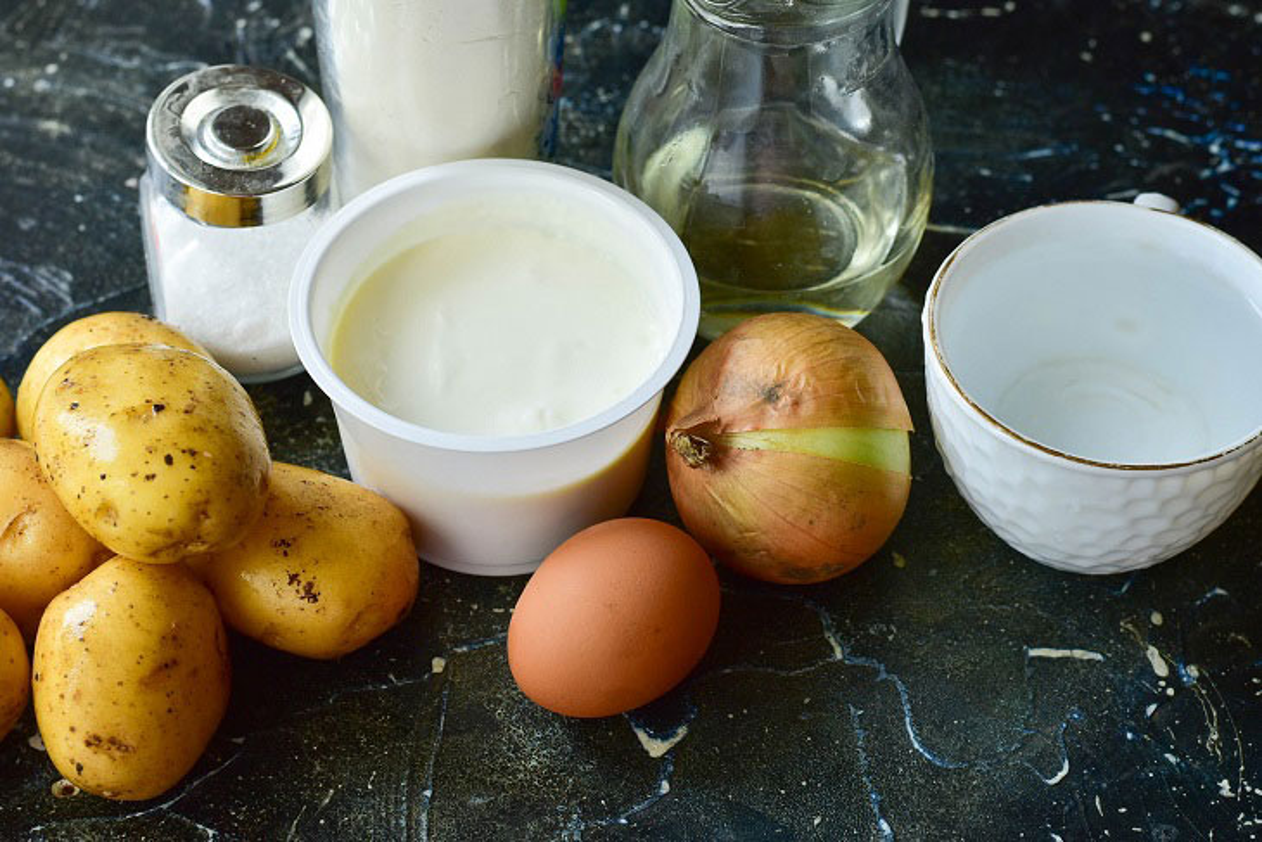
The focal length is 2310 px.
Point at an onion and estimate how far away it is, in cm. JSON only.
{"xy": [790, 448], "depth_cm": 58.7}
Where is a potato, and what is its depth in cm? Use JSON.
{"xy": [130, 678], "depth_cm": 55.4}
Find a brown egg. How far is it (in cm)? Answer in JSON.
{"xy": [614, 618], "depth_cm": 56.7}
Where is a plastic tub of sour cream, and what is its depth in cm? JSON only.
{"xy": [497, 351], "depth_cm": 62.2}
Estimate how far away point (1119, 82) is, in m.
0.75
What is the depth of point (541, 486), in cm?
60.5
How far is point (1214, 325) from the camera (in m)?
0.64
